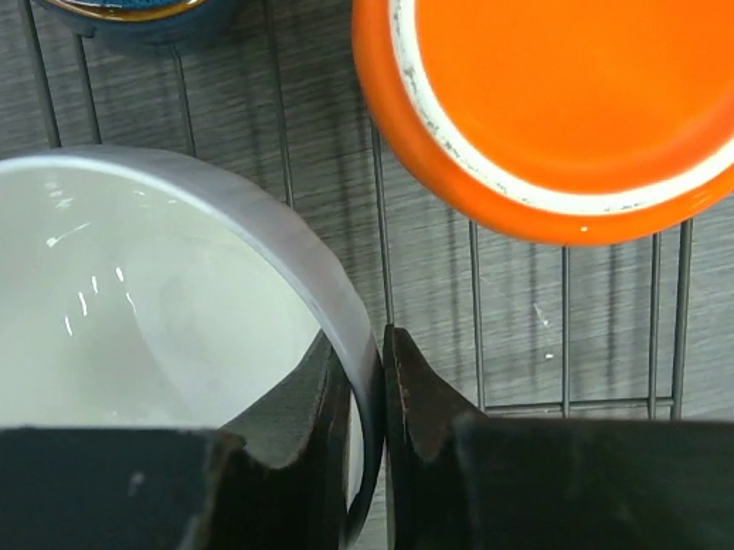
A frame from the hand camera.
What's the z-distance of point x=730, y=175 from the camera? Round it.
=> 0.09 meters
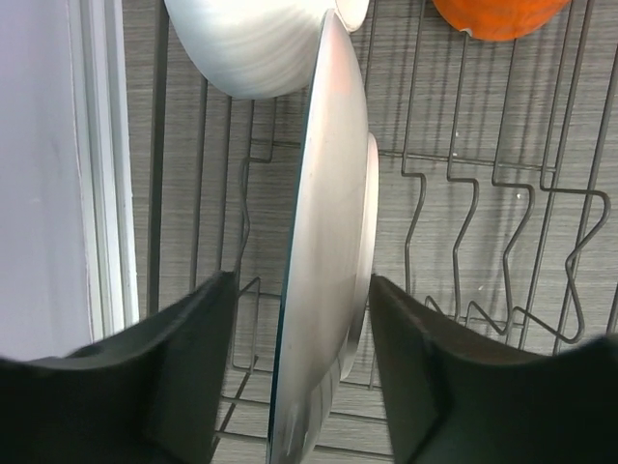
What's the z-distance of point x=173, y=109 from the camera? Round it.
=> 0.28 meters
